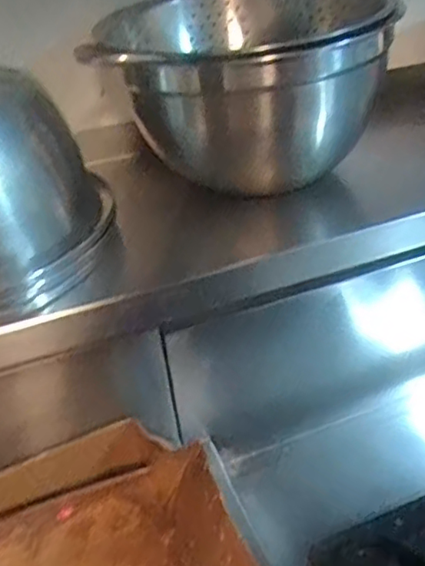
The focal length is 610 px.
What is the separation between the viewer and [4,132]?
0.472 m

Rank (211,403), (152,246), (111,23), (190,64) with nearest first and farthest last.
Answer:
(190,64)
(111,23)
(152,246)
(211,403)

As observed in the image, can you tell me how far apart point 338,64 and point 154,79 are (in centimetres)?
15.2

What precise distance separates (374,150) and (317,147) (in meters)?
0.246

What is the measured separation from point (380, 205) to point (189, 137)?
39.9cm

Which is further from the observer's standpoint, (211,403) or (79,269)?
(211,403)

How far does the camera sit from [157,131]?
1.809ft

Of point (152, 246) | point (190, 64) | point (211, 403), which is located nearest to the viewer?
point (190, 64)

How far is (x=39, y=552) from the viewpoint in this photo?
712mm

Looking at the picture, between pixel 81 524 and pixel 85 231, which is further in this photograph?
pixel 81 524

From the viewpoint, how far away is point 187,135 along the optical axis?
535 millimetres

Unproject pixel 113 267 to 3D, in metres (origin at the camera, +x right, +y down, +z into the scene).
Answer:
(-0.090, -0.014, 0.556)

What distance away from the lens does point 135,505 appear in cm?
74.5

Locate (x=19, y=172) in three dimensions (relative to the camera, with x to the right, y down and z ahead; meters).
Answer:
(-0.155, -0.089, 0.490)

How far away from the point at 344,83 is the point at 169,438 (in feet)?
1.747

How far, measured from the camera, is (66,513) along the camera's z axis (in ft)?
2.445

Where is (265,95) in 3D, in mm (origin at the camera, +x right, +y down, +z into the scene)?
(44, -157, 505)

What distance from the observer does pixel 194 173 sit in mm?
566

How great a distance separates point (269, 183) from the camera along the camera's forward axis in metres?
0.577

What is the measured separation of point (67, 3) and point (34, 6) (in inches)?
1.97

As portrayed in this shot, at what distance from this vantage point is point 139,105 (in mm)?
544

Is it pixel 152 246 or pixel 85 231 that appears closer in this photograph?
pixel 85 231

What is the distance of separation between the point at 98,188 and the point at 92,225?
5.2 centimetres
